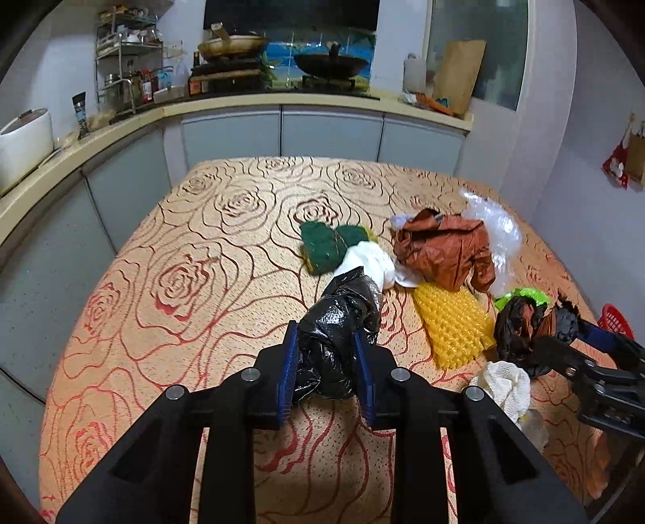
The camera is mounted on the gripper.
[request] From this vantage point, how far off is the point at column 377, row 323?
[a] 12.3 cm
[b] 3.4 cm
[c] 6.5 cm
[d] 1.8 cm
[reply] a
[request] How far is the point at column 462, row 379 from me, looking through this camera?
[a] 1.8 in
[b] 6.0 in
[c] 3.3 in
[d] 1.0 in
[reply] b
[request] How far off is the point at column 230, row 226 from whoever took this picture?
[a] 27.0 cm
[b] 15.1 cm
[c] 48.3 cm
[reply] a
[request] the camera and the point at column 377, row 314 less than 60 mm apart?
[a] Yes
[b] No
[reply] b
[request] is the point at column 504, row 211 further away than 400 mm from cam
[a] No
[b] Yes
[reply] a
